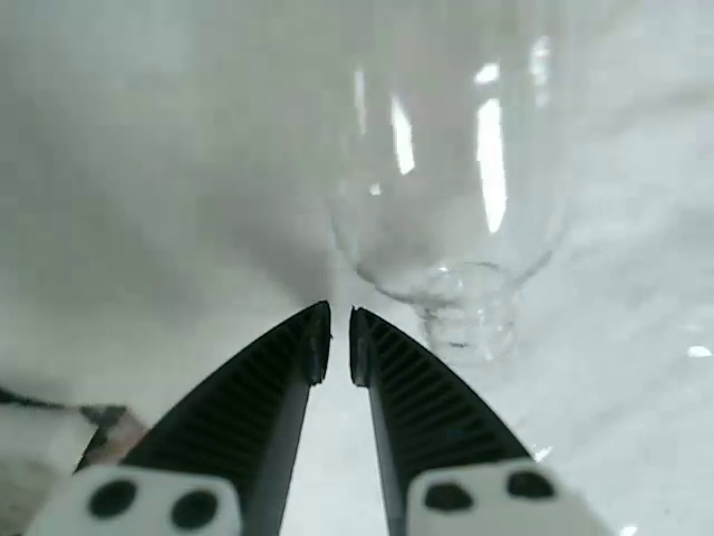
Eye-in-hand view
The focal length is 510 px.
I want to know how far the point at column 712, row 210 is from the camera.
12.3 cm
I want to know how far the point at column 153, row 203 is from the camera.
12.2 cm
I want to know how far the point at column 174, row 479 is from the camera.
7.5 cm
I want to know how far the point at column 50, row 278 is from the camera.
12.9 cm
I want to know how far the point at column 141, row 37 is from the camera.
10.7 cm
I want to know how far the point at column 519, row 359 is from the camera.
14.0 cm
